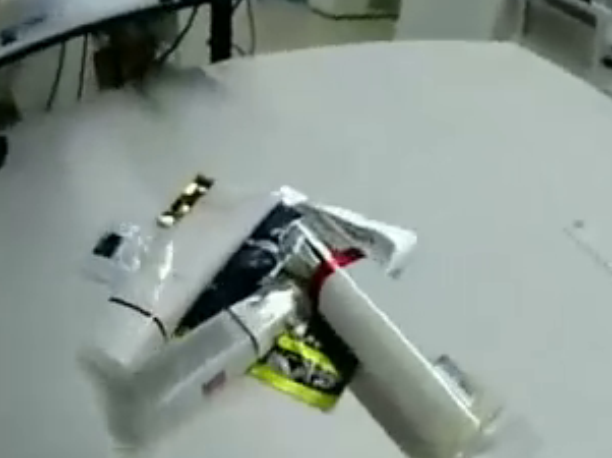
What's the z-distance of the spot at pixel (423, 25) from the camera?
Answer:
Roughly 2571 millimeters
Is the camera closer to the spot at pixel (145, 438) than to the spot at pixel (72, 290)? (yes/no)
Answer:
Yes
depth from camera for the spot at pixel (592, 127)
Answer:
Roughly 591 millimeters
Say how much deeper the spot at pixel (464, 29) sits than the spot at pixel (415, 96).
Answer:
Roughly 1721 millimeters
